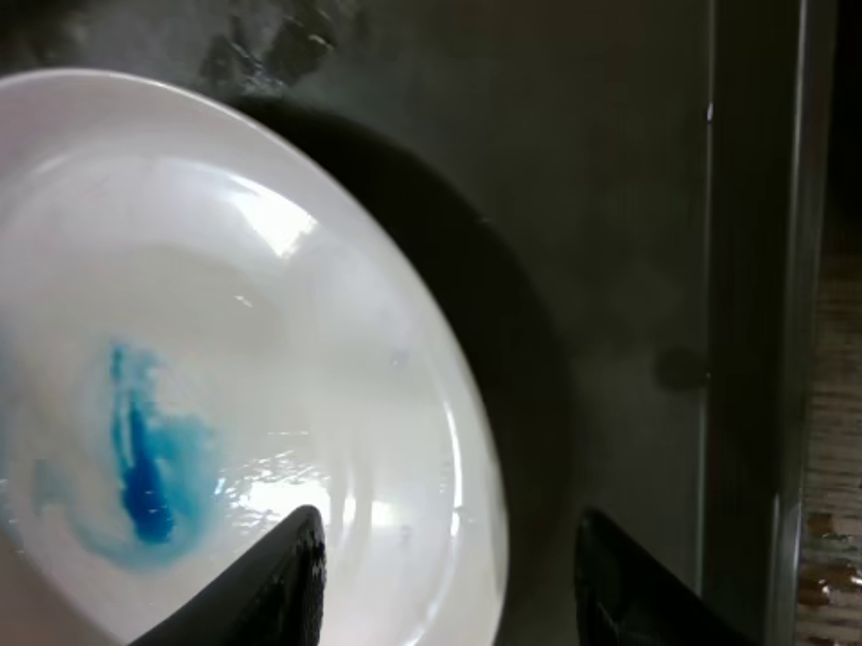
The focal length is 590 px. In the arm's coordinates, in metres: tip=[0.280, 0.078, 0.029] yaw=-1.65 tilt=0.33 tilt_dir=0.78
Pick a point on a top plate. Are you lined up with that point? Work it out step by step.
Top plate: at (176, 366)
Spot straight below the gripper: (489, 446)
Gap right in the picture ≈ -0.081 m
Gap up in the picture ≈ 0.011 m
Picture right, in the arm's axes = (cos(yaw), sin(yaw)) = (cos(-1.65), sin(-1.65)) = (-0.079, -0.997)
Picture up, in the arm's axes = (-sin(yaw), cos(yaw)) = (0.997, -0.079)
Move = gap right × picture right + gap up × picture up = -0.081 × (-0.079, -0.997) + 0.011 × (0.997, -0.079) = (0.017, 0.080) m
Goal = tip + move = (0.280, 0.078) + (0.017, 0.080) = (0.297, 0.158) m
Distance to move = √(0.017² + 0.080²) = 0.082 m
Lined up (within 0.02 m)? 0.082 ≥ 0.02, so no
